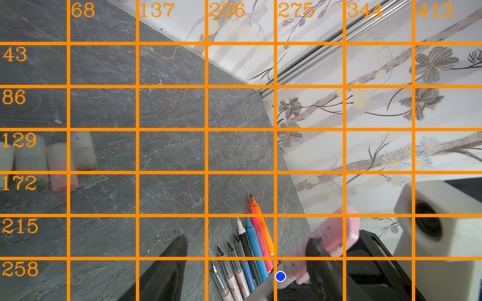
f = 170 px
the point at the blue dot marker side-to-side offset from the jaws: 0.9 inches to the right
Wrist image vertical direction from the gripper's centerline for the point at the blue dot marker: down
